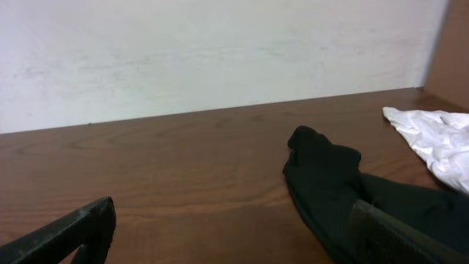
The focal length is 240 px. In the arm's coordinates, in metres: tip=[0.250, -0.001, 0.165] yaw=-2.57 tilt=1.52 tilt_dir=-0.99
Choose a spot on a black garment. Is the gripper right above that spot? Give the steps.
Black garment: at (327, 182)
Spot straight below the gripper: below the image
Offset right in the image ≈ 0.105 m
Offset up in the image ≈ 0.176 m
Image right, in the arm's axes = (cos(yaw), sin(yaw)) = (cos(-2.57), sin(-2.57)) = (-0.841, -0.541)
Image up, in the arm's axes = (-sin(yaw), cos(yaw)) = (0.541, -0.841)
Move = offset right × image right + offset up × image up = 0.105 × (-0.841, -0.541) + 0.176 × (0.541, -0.841) = (0.007, -0.205) m
Target = tip + move = (0.250, -0.001) + (0.007, -0.205) = (0.257, -0.206) m
Length of the move = √(0.007² + (-0.205)²) = 0.205 m
Lined up (within 0.02 m)? 0.205 ≥ 0.02, so no
